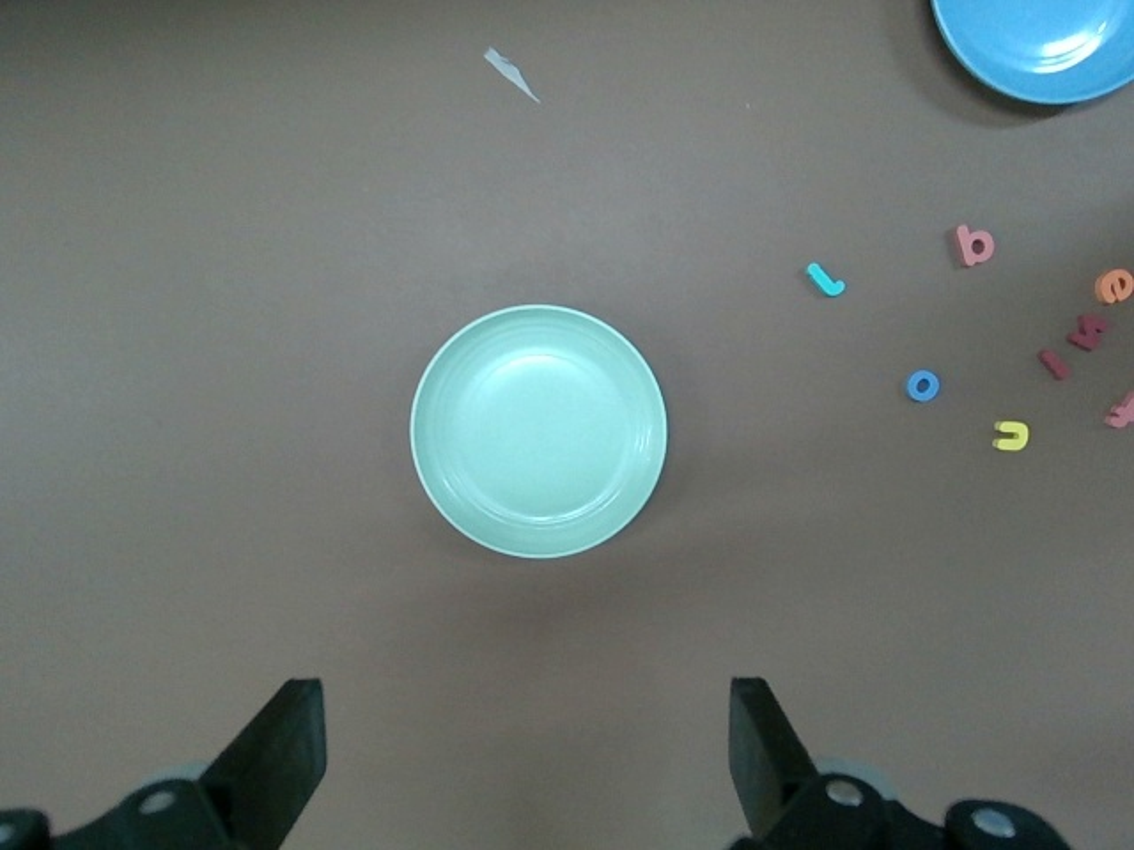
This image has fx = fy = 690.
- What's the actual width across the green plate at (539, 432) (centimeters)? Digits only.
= 20
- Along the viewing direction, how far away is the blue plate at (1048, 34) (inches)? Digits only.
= 20
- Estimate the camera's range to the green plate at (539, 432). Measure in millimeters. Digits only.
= 551
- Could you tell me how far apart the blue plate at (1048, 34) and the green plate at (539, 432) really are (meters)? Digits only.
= 0.49
